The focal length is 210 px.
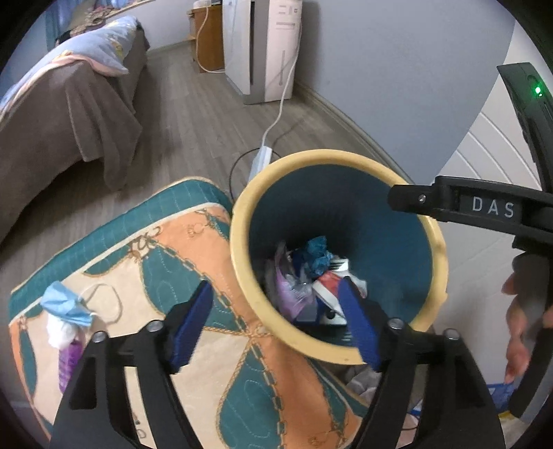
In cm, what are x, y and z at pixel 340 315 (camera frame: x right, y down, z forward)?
(11.1, 15.2, 33.9)

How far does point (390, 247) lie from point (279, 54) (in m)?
0.828

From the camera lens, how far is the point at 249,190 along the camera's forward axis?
226 mm

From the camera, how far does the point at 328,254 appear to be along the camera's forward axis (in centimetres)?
37.4

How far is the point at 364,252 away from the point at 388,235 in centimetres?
7.4

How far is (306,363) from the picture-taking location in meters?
0.174

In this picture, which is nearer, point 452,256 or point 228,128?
point 452,256

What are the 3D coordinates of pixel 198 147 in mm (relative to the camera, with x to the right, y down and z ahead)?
(-265, -273, 655)

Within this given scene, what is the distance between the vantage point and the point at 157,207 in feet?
0.777

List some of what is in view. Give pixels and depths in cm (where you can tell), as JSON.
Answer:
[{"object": "bin", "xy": [241, 249], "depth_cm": 19.1}, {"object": "rug", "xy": [194, 249], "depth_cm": 22.0}, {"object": "purple bottle", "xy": [69, 357]}, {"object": "blue wad", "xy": [318, 250], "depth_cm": 36.3}, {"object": "white tissue", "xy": [60, 329]}, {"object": "blue mask", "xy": [67, 305]}]

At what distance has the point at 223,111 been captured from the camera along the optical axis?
2.586ft

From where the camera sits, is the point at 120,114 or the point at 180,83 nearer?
the point at 120,114

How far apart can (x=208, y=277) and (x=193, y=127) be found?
2.373 ft

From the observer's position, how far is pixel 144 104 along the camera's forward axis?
0.853 m

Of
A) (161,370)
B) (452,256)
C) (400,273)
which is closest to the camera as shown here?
(161,370)

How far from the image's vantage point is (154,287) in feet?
0.644

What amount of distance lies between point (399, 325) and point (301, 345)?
10.4 centimetres

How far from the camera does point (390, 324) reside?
7.0 centimetres
